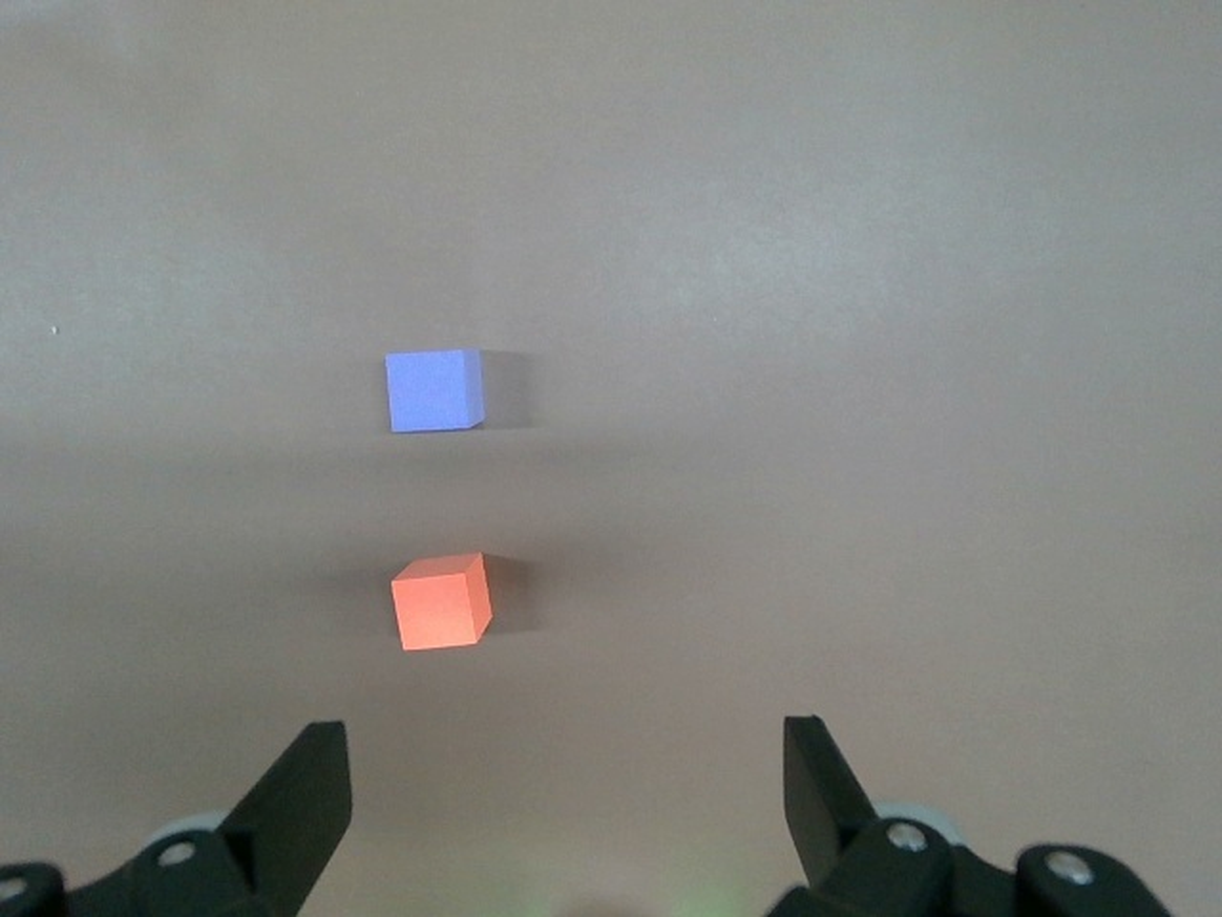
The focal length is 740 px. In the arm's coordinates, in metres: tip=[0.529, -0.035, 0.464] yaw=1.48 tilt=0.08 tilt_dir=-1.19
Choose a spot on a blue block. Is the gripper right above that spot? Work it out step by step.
Blue block: pixel (434, 386)
Spot straight below the gripper: (639, 446)
Offset right in the picture ≈ -0.153 m
Offset up in the picture ≈ 0.056 m
Picture right, in the arm's axes = (cos(yaw), sin(yaw)) = (cos(1.48), sin(1.48)) = (0.091, 0.996)
Picture up, in the arm's axes = (-sin(yaw), cos(yaw)) = (-0.996, 0.091)
Move = offset right × picture right + offset up × picture up = -0.153 × (0.091, 0.996) + 0.056 × (-0.996, 0.091) = (-0.070, -0.147) m
Target = tip + move = (0.529, -0.035) + (-0.070, -0.147) = (0.459, -0.182) m
Distance to move = √((-0.070)² + (-0.147)²) = 0.163 m
Lined up (within 0.02 m)? 0.163 ≥ 0.02, so no
